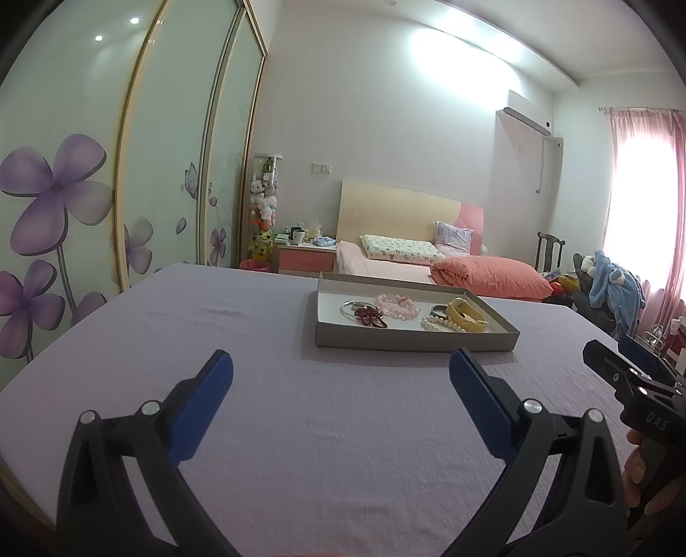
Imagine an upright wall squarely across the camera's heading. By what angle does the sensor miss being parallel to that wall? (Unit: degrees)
19

